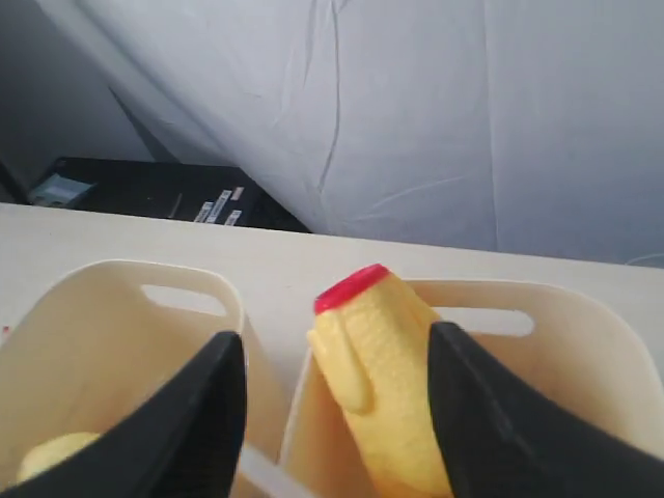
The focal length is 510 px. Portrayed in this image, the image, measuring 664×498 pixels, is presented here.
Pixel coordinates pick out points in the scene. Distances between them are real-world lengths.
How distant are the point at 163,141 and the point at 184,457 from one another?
0.96 metres

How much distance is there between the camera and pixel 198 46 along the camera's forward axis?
63.0cm

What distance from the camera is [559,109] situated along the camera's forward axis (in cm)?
49.8

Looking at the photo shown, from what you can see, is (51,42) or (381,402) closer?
(381,402)

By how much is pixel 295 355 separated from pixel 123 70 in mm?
545

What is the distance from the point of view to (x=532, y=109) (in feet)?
1.67

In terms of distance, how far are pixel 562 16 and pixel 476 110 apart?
4.79 inches

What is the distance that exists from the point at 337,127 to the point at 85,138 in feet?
2.20

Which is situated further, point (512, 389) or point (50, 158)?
point (50, 158)

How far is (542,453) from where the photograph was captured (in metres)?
0.07

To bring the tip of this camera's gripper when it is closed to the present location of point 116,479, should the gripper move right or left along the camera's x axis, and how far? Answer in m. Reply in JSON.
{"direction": "left", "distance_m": 0.028}

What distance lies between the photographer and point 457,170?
0.61 meters

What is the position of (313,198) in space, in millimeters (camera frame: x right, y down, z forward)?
(-25, -44, 767)

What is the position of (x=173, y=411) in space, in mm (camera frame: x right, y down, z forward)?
(-25, 29, 83)

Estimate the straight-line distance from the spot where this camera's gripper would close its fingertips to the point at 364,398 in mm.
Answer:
160

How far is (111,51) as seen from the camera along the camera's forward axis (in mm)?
749

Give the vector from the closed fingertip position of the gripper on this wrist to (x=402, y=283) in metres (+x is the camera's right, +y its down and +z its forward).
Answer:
(0.040, -0.002, 0.174)

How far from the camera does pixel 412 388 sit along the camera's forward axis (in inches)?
10.31

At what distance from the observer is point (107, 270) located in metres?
0.39

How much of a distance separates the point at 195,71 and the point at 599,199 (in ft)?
1.67

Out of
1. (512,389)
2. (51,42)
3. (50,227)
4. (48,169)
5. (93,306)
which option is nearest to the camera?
(512,389)

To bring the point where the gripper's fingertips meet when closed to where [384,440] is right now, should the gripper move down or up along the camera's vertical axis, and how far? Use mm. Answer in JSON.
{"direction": "down", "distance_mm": 78}

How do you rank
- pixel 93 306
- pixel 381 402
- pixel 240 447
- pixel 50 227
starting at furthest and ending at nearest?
1. pixel 50 227
2. pixel 93 306
3. pixel 381 402
4. pixel 240 447

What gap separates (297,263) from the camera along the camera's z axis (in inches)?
21.33

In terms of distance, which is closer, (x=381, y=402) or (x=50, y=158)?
(x=381, y=402)

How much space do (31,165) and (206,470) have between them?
1.27m

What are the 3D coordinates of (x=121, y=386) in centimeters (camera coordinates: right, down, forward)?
(-17.6, 13.4, 43.6)
